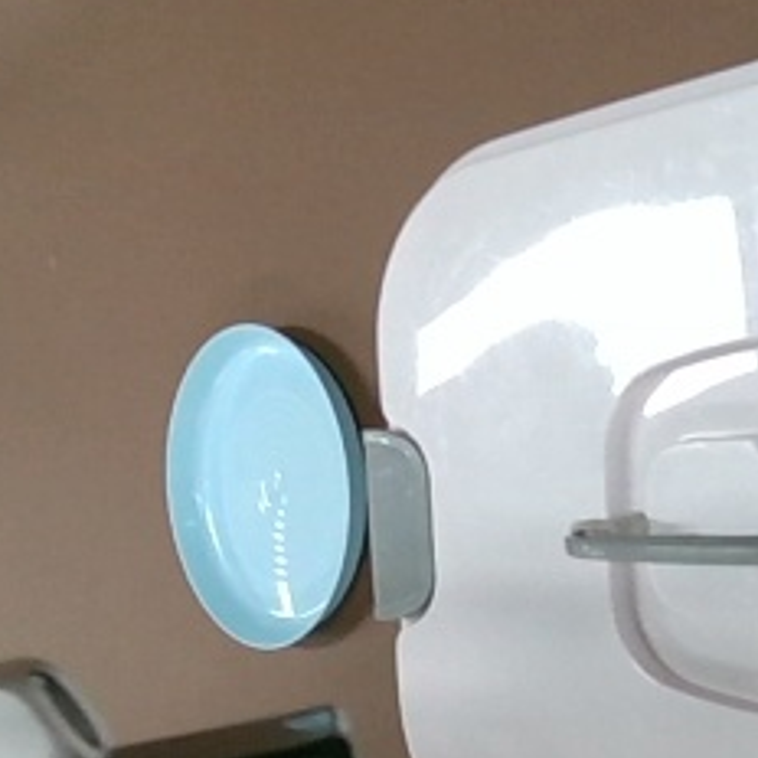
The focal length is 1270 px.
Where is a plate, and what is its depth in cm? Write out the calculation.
Pixel: (266, 445)
Edges: (266, 328), (266, 648)
Apparent span = 648 − 328 = 320 px
Actual span ≈ 18.1 cm
Depth = focal length × actual span ÷ apparent span = 1270 × 18.1 ÷ 320 = 71.8 cm
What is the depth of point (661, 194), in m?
0.341
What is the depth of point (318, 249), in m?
0.687
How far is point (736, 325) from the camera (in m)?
0.330
